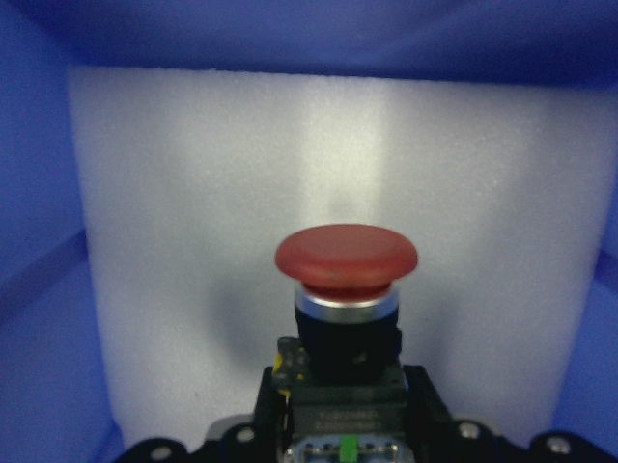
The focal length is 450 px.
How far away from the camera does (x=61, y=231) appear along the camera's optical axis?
0.451 feet

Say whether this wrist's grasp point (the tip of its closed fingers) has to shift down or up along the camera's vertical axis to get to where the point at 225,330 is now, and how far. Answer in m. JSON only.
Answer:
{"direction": "up", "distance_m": 0.021}

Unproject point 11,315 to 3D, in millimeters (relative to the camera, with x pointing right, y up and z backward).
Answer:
(-78, -22, -116)

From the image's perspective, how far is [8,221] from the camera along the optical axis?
11.3cm

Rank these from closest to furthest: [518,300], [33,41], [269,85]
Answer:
[33,41], [269,85], [518,300]

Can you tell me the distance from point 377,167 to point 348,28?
0.046 m

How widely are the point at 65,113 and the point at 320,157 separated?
0.079 metres

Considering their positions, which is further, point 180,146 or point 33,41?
point 180,146

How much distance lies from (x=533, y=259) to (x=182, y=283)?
0.405 feet

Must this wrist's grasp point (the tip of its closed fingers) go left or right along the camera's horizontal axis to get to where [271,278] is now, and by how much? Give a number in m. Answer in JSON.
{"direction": "left", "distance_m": 0.026}

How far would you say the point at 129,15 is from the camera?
0.373 ft

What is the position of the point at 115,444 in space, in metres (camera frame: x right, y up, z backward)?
(-0.077, -0.084, -0.176)

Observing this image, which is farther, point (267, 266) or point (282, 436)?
point (267, 266)

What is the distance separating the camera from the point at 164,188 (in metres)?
0.149

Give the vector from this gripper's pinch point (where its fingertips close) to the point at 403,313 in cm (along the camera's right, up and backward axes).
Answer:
(2.2, 2.8, -0.3)

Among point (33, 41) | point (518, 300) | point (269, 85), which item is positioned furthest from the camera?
point (518, 300)

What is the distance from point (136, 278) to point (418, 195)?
10.2cm

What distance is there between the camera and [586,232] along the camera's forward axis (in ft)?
0.499

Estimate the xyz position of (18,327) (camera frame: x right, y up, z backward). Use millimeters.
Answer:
(-78, -26, -119)

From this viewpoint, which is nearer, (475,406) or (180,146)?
(180,146)

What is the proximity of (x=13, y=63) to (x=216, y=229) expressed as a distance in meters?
0.073

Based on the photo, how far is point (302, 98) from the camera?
141mm

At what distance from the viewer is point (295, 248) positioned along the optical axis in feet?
0.435

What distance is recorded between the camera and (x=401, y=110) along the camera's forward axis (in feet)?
0.465

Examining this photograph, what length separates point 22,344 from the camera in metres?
0.121

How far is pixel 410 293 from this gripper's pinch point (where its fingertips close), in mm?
43
